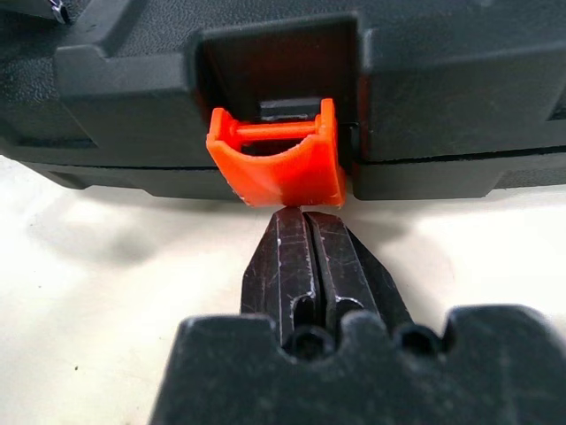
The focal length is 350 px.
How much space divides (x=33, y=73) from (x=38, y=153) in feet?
0.087

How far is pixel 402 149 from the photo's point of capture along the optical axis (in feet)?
0.249

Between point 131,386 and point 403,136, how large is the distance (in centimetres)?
9.4

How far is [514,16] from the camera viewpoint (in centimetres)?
5.5

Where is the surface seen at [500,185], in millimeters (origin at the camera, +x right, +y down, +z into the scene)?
(58, -7, 92)

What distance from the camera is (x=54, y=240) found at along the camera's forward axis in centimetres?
12.5

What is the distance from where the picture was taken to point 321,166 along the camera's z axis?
68 millimetres

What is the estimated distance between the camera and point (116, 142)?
85 millimetres

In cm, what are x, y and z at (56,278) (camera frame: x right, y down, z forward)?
(-7.5, 2.3, 11.7)

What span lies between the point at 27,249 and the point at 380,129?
128 mm

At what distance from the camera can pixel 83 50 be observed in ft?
0.242

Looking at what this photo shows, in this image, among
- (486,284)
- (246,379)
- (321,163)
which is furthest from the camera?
(486,284)

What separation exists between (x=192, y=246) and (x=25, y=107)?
57 mm

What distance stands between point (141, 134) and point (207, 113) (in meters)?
0.019

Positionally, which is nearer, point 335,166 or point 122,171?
point 335,166

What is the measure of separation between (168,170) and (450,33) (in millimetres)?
72

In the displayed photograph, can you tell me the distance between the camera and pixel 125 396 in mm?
93

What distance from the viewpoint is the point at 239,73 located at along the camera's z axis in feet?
0.237

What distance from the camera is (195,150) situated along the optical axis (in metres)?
0.083

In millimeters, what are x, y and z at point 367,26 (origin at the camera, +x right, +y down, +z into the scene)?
(15, -31, 59)

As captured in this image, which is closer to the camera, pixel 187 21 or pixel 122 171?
pixel 187 21

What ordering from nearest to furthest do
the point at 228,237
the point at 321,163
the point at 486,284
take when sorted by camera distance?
the point at 321,163, the point at 486,284, the point at 228,237

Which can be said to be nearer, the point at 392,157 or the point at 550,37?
the point at 550,37
